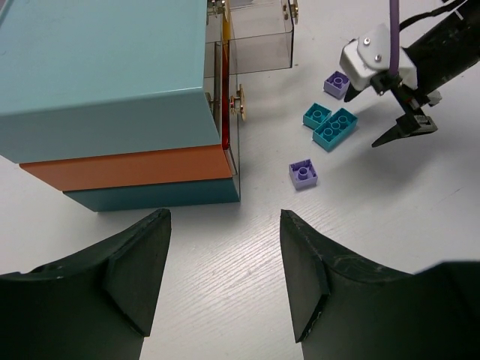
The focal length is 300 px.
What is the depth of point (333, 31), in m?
0.560
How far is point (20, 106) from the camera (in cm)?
24.6
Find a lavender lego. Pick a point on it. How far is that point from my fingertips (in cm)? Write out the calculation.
Where the fingertips would meet: pixel (223, 216), depth ≈ 14.9 cm
Lavender lego: pixel (302, 172), depth ≈ 42.4 cm
Ahead = object depth − fingertip depth = 42.4 − 14.9 = 27.5 cm
Right of the fingertips ≈ 10.4 cm
Down from the fingertips ≈ -3.2 cm
Distance = √(ahead² + right² + down²) = √(27.5² + 10.4² + (-3.2)²) = 29.6 cm
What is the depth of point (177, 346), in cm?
36.0
